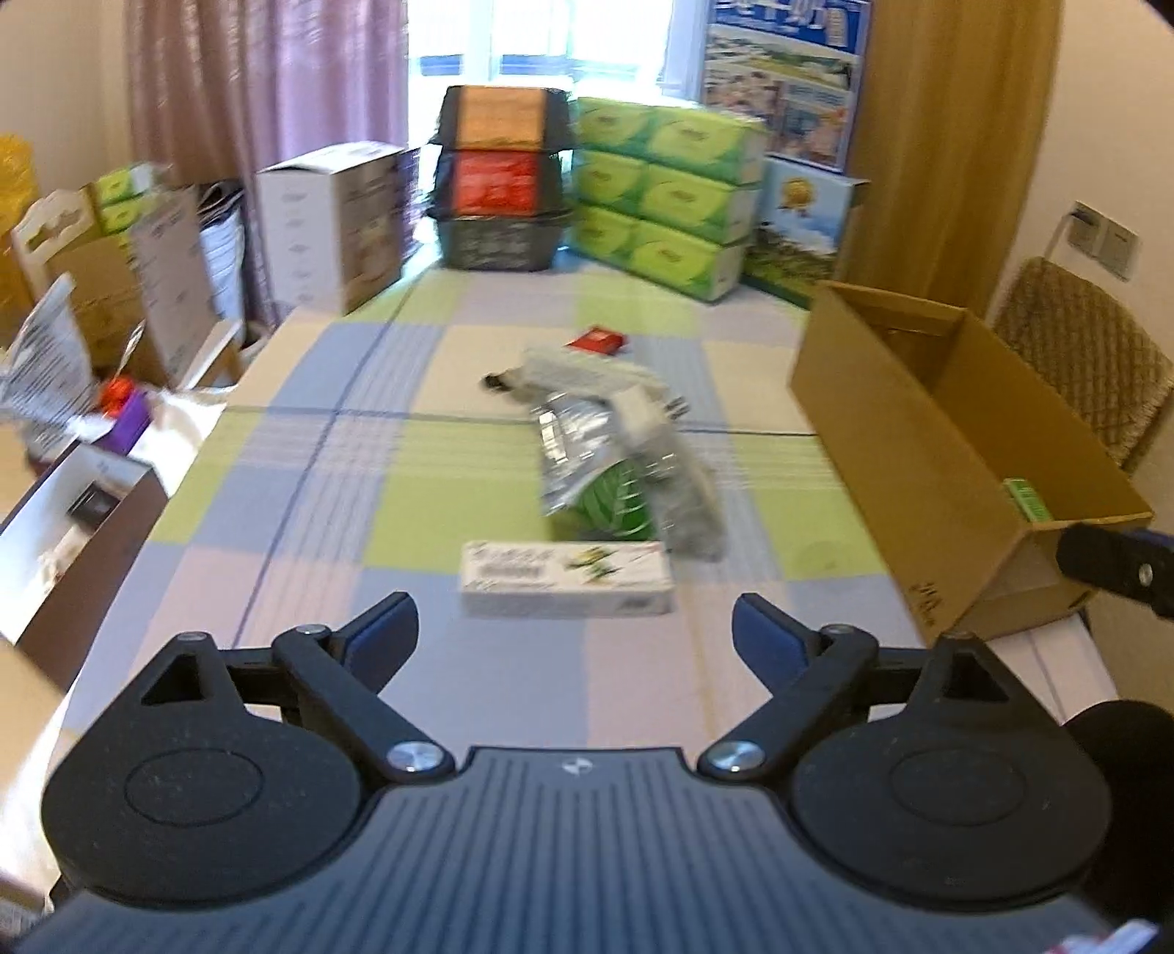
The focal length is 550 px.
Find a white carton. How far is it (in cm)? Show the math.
Pixel: (556, 581)
Edge pixels: (461, 579), (671, 579)
Apparent size = 671 - 461 = 210 px
True size ~ 12.5 cm
Depth = focal length * true size / apparent size = 550 * 12.5 / 210 = 32.7 cm
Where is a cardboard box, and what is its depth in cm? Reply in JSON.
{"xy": [332, 207], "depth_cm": 50.2}
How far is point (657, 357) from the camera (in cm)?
57.4
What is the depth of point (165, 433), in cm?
81.3
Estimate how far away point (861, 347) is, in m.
0.40
